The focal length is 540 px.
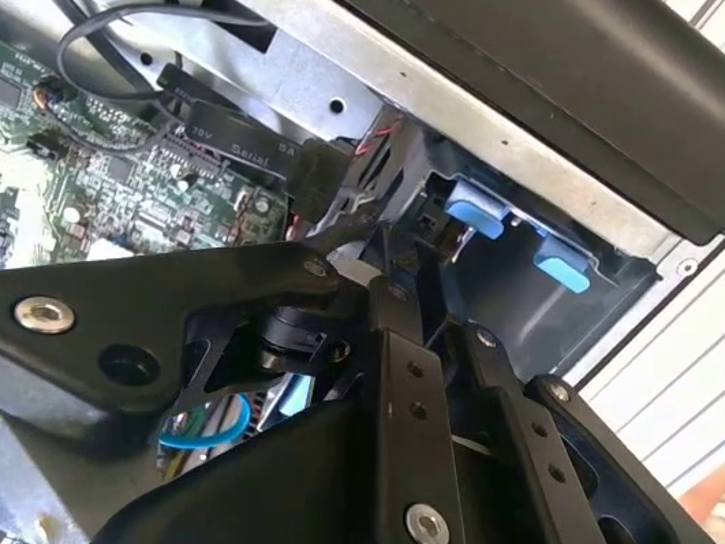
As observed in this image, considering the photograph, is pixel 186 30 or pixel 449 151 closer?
pixel 449 151

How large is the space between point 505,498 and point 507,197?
3.37 inches

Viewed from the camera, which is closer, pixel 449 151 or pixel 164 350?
pixel 164 350

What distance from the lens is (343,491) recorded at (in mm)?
72

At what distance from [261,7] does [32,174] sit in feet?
0.767

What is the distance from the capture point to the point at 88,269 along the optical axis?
81mm

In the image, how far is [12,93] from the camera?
273 millimetres

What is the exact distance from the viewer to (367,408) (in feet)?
0.272

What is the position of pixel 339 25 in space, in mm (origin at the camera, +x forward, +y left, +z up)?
(114, 5, 51)

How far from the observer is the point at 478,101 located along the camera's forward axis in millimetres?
120

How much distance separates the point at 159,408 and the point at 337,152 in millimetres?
54

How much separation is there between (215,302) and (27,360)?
2.9cm

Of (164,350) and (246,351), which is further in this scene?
(246,351)

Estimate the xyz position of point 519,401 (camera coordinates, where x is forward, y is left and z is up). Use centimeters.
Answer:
(9.6, -2.9, -2.3)

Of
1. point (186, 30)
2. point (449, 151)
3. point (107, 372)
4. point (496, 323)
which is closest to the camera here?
point (107, 372)

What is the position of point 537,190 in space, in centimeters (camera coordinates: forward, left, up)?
(12.8, -4.2, 1.9)

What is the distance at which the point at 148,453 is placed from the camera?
0.234 ft

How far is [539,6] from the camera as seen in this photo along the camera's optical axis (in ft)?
0.364

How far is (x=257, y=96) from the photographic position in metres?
0.190

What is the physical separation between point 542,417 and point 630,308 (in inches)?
2.74

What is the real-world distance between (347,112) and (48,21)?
0.575 feet

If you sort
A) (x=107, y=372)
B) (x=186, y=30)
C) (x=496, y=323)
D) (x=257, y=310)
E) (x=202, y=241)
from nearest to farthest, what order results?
(x=107, y=372)
(x=257, y=310)
(x=186, y=30)
(x=496, y=323)
(x=202, y=241)

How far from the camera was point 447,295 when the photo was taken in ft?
0.440
